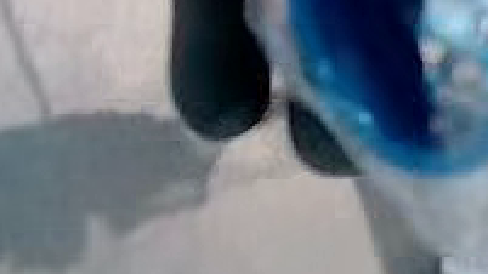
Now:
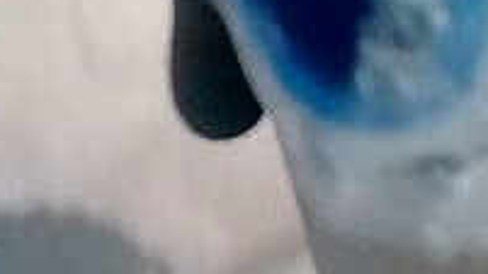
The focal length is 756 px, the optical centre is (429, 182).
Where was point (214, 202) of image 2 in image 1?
hidden
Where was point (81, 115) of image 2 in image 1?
out of view
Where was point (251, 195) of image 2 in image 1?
hidden
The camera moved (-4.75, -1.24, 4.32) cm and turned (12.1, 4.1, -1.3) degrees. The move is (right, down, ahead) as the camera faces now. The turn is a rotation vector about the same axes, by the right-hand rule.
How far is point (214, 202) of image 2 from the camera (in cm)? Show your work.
Match in image 1: hidden, so can't triangulate
Depth by eye ≈ 53.6 cm
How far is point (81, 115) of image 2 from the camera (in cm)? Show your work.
Match in image 1: out of view, so can't triangulate
Depth by eye ≈ 48.3 cm
